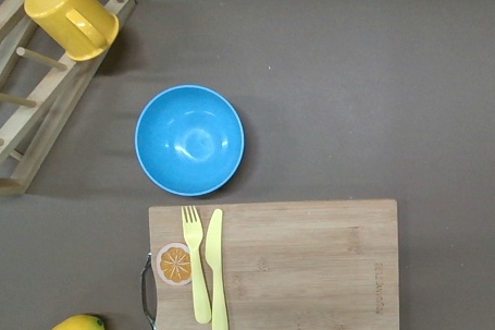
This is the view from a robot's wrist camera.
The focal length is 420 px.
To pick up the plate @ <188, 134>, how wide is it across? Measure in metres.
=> Approx. 0.132m.
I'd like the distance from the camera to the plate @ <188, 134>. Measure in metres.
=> Approx. 0.549m.
